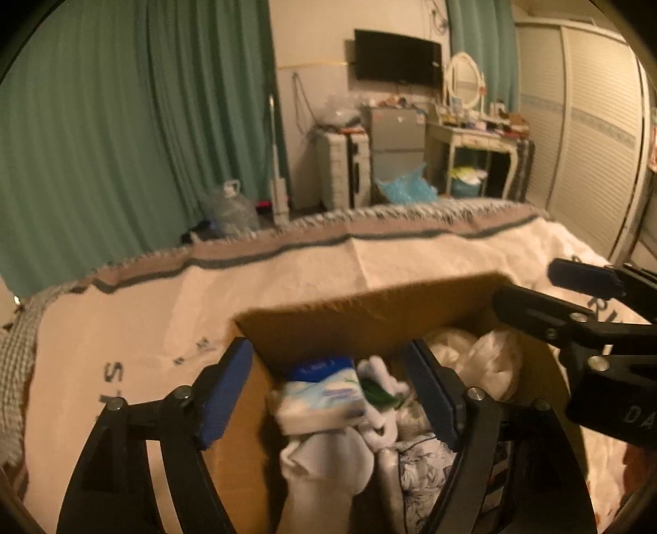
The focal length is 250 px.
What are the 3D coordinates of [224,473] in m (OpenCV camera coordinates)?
(-0.051, 0.100, 0.091)

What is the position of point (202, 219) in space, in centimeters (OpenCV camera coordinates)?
(-101.2, -46.7, 188.8)

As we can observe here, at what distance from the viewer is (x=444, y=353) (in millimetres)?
186

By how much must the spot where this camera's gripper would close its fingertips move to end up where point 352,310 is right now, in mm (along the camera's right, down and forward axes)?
(19, -11, 42)

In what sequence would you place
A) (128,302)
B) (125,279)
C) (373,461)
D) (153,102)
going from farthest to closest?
1. (153,102)
2. (125,279)
3. (128,302)
4. (373,461)

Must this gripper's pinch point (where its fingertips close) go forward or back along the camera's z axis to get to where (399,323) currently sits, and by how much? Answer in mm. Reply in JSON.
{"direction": "forward", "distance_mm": 63}

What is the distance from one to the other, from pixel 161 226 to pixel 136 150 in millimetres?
545

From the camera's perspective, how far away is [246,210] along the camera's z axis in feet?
4.596

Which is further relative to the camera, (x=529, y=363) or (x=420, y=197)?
(x=420, y=197)

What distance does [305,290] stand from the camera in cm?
30.9

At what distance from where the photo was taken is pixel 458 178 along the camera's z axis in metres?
1.612

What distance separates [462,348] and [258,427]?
0.168 m

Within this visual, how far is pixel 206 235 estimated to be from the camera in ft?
5.452

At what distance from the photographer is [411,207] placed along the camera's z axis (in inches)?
18.01

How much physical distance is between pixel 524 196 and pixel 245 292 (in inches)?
102.23

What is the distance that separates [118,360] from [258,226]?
133.3cm

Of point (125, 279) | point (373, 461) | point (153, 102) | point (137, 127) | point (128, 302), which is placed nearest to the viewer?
point (373, 461)

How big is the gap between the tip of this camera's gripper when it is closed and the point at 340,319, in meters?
0.048

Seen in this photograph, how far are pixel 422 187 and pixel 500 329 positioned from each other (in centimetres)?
133.7

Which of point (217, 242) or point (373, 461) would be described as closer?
point (373, 461)

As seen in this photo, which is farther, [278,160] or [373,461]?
[278,160]

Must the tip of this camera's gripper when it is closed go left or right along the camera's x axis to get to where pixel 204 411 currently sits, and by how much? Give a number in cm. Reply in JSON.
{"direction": "left", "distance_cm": 3.7}

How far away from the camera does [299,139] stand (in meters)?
1.672

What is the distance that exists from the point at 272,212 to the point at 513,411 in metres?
2.012

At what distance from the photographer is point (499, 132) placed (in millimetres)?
1391

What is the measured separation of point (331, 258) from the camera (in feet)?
1.133

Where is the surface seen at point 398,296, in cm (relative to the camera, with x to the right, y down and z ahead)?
(5.2, 1.4, 17.2)
